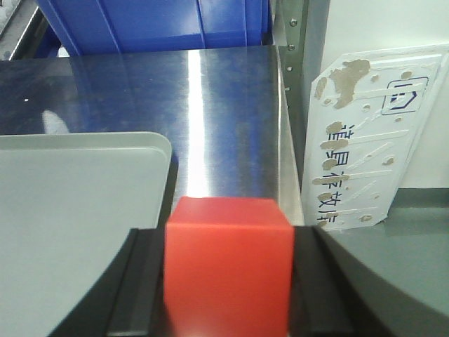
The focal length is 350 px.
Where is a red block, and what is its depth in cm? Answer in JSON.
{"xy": [229, 263], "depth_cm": 8.5}
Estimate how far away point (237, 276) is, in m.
0.085
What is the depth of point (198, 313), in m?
0.075
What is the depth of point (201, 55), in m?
0.518
